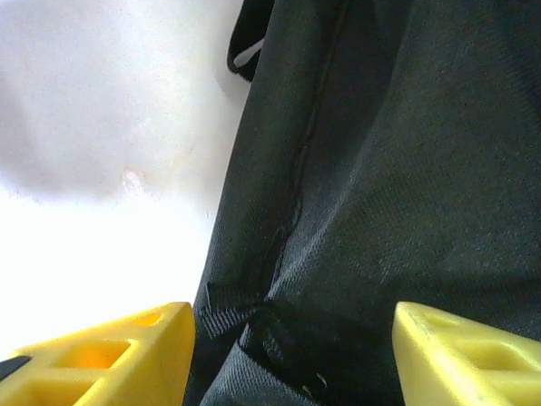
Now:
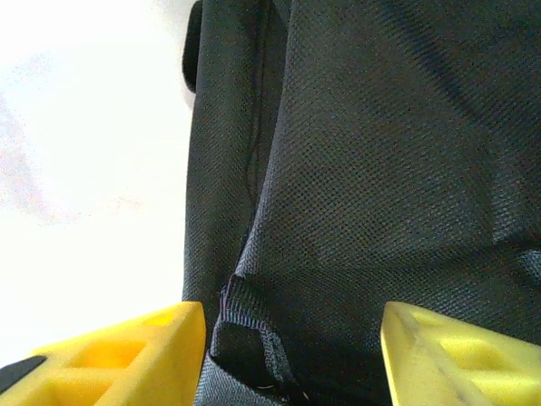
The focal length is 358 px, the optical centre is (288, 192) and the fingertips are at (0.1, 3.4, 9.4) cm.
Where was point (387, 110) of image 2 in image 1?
[480, 130]
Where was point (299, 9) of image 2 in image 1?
[419, 18]
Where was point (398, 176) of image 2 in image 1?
[476, 198]
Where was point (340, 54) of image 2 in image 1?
[453, 70]
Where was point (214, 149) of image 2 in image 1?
[264, 144]
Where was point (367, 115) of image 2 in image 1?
[459, 136]
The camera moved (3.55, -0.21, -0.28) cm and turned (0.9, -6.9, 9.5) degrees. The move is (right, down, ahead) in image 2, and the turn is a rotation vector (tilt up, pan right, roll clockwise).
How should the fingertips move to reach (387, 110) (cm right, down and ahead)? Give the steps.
Same point in image 1: (480, 130)
Lens distortion: small
With the camera's turn undone = (480, 130) rotated by (-0.9, 6.9, -9.5) degrees = (525, 95)
Shift in x = 525 − 387 = 138 px
Pixels from centre = 525 − 288 = 237 px
Depth = (focal length × move right − pixels from centre × move ahead) / shift = (358 × 3.55 − 237 × (-0.28)) / 138 = (1270.9 − (-66.36)) / 138 = 1337.26 / 138 = 9.7 cm
Right of the camera = (x − centre x) × depth / focal length = (387 − 288) × 9.7 / 358 = 2.7 cm
Down from the camera = (y − centre y) × depth / focal length = (110 − 192) × 9.7 / 358 = -2.2 cm
From the fingertips = (right, down, depth) − fingertips = (2.7, -2.2, 9.7) − (0.1, 3.4, 9.4) = (2.6, -5.6, 0.3) cm
Would the fingertips close on that exact spot? no
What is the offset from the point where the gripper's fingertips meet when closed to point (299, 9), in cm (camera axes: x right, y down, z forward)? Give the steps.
Same point in image 1: (419, 18)
Lens distortion: small
With the camera's turn undone = (419, 18) rotated by (-0.9, 6.9, -9.5) degrees = (437, -7)
Shift in x = 437 − 299 = 138 px
Pixels from centre = 437 − 288 = 149 px
Depth = (focal length × move right − pixels from centre × move ahead) / shift = (358 × 3.55 − 149 × (-0.28)) / 138 = (1270.9 − (-41.72)) / 138 = 1312.62 / 138 = 9.5 cm
Right of the camera = (x − centre x) × depth / focal length = (299 − 288) × 9.5 / 358 = 0.3 cm
Down from the camera = (y − centre y) × depth / focal length = (9 − 192) × 9.5 / 358 = -4.9 cm
From the fingertips = (right, down, depth) − fingertips = (0.3, -4.9, 9.5) − (0.1, 3.4, 9.4) = (0.2, -8.3, 0.1) cm
Would the fingertips close on that exact spot? no
